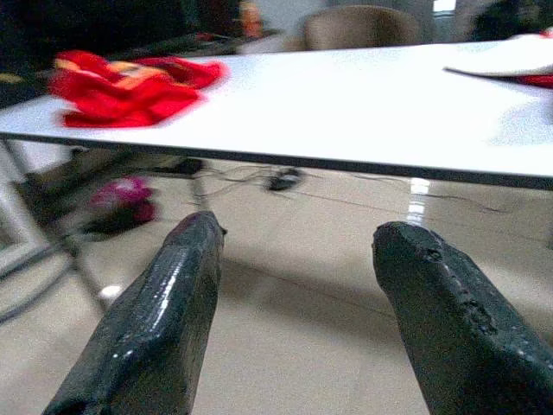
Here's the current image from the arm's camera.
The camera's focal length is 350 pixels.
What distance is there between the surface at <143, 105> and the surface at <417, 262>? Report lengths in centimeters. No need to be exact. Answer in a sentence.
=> The distance from the surface at <143, 105> to the surface at <417, 262> is 71 centimetres.
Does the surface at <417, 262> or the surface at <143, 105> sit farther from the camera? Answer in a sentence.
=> As for the surface at <417, 262> and the surface at <143, 105>, the farther away is the surface at <143, 105>.
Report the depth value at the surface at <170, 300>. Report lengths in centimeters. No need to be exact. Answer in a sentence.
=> Measured from the camera, the surface at <170, 300> is 6 centimetres away.
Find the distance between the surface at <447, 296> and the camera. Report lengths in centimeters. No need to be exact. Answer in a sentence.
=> The surface at <447, 296> lies at roughly 7 centimetres from the camera.
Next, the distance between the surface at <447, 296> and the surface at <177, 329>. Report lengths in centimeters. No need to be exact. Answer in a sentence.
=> From the surface at <447, 296> to the surface at <177, 329> it is 5 centimetres.
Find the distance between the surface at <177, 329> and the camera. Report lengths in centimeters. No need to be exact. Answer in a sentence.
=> The distance from the camera to the surface at <177, 329> is 6 centimetres.
